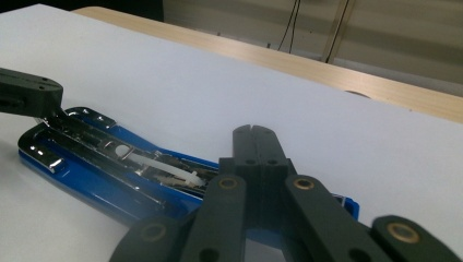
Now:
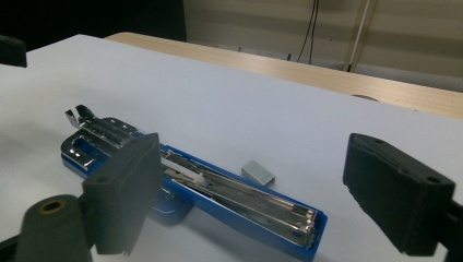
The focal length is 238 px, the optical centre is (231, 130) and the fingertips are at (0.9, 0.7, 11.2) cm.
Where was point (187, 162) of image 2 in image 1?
[178, 161]
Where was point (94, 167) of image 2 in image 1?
[62, 168]
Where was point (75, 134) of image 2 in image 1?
[36, 128]
